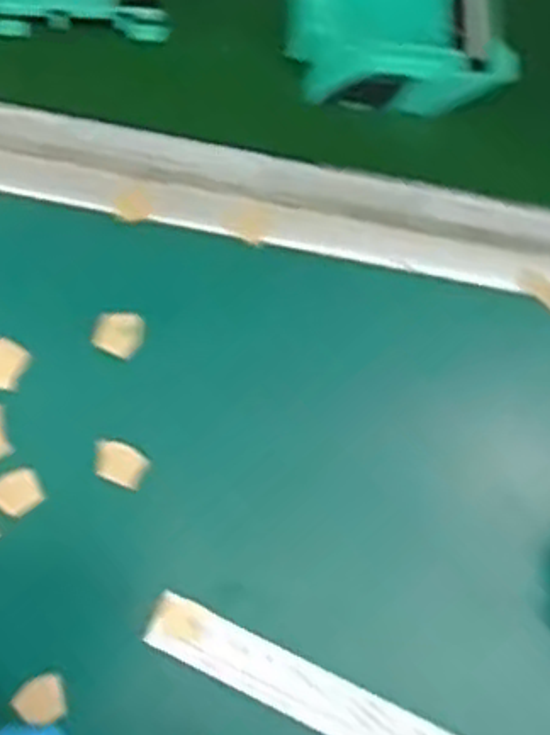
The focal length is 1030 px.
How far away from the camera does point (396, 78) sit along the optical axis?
0.415m

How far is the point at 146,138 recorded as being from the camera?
1.351 ft

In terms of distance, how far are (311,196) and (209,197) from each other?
43 mm

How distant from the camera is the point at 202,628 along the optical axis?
15.12 inches

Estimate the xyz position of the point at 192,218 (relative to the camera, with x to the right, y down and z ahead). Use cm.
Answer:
(-3.3, -6.1, 41.2)

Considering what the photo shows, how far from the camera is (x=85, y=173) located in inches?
15.90

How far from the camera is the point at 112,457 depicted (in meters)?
0.386

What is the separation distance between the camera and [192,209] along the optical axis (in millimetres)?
412

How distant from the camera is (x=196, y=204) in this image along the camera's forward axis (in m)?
0.413

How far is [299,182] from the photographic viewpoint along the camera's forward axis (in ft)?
1.400

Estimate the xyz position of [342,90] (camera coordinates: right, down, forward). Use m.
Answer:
(0.027, -0.114, 0.419)

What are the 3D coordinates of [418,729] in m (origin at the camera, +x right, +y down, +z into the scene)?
(0.050, 0.129, 0.393)

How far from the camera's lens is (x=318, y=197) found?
42.8cm
